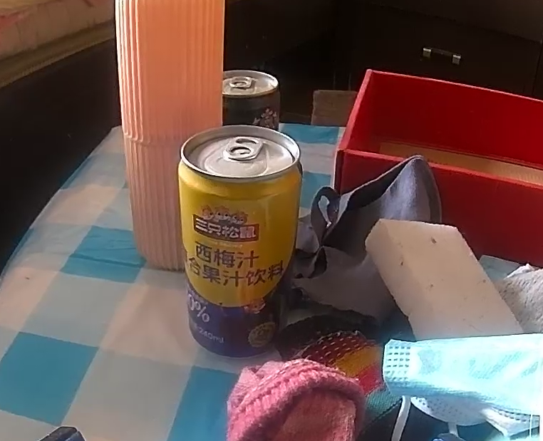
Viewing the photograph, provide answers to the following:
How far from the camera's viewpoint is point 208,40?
27.0cm

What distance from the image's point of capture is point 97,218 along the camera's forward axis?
38.5 centimetres

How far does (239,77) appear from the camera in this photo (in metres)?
0.381

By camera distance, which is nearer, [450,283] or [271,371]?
[271,371]

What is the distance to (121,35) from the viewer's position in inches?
10.11

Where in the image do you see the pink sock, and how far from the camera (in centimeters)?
(298, 429), 19.7 centimeters

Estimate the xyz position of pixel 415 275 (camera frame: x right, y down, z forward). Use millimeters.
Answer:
(69, 25, 247)

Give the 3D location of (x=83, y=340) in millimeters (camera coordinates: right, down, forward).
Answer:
(-106, 65, 282)

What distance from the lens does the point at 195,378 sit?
10.41 inches

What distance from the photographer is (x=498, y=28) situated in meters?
1.041

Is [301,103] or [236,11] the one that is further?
[301,103]

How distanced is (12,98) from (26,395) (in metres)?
0.385

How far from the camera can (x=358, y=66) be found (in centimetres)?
126.3

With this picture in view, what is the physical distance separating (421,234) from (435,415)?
9.8 centimetres

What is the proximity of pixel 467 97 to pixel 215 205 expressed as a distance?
331mm

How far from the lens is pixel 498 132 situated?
46.5cm

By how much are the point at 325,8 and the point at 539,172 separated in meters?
0.839

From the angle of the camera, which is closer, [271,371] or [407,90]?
[271,371]
